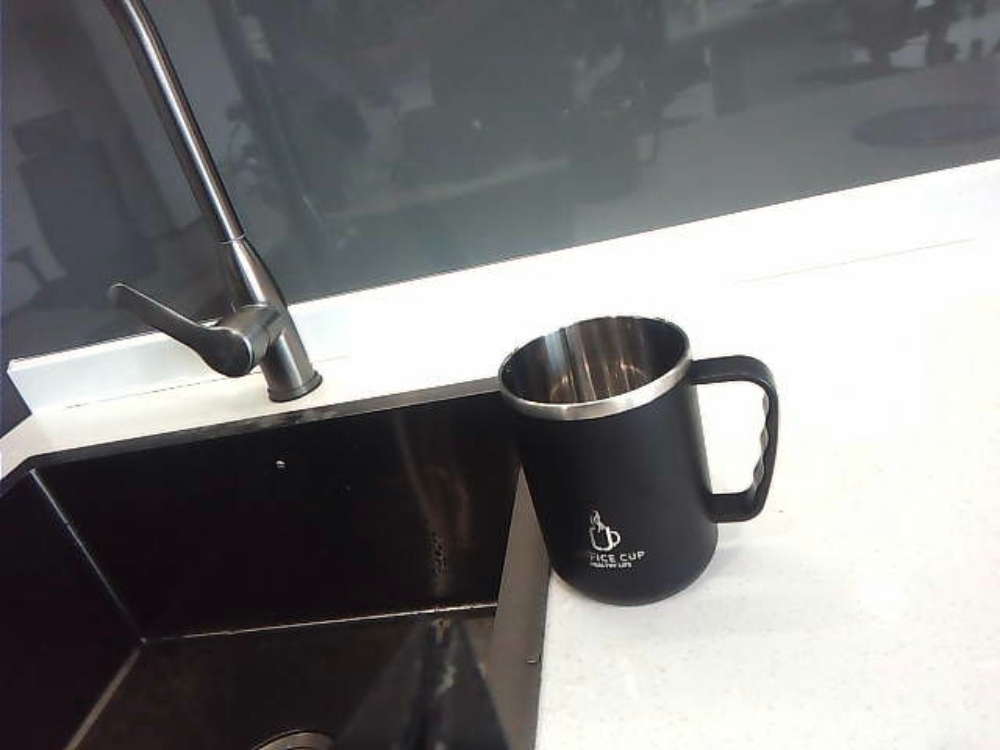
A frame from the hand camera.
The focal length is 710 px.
1. If the tall slim brushed-steel faucet were slid straight up to the top edge of the photo, would it still be in the right half?
No.
2. Suppose a coordinate system puts the mug at a lower x than the tall slim brushed-steel faucet. Toward which image side, right or left, does x increase?
Left.
3. Which of the tall slim brushed-steel faucet or the mug sits with a smaller gap to the image's lower border?
The mug.
4. Suppose a depth sensor's output is colored so far things are bright and near things are dark. Which of the tall slim brushed-steel faucet or the mug shows up darker?
The mug.
5. Would the basin seen at (266,582) be on the right or left hand side of a person looking over the camera's shoulder?
Left.
